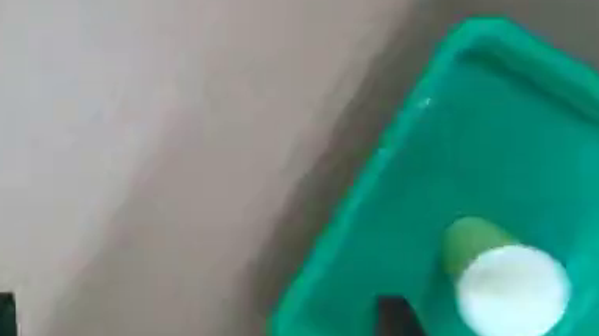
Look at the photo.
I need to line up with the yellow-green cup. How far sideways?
178 mm to the right
